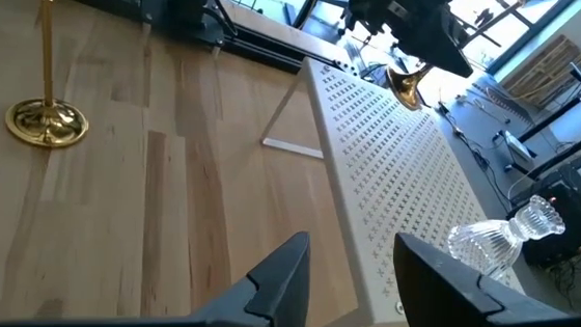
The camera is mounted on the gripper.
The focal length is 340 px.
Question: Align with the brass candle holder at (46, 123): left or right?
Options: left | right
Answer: left

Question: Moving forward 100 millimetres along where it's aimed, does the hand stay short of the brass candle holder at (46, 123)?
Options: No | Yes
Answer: Yes

